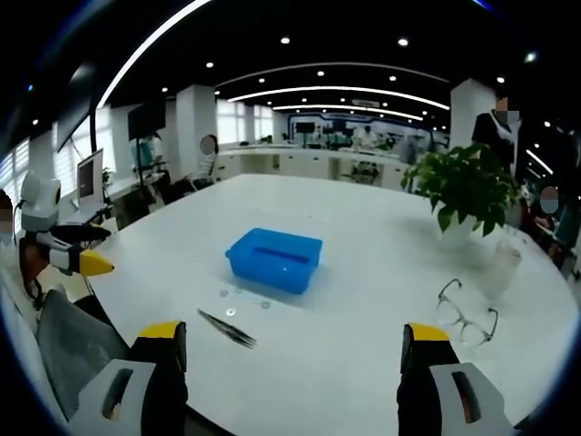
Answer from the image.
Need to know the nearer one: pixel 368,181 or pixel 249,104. pixel 368,181
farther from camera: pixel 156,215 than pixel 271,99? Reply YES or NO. NO
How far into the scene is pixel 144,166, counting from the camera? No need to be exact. 4 ft
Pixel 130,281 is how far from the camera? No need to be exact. 1 ft
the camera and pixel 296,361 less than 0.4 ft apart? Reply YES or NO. NO
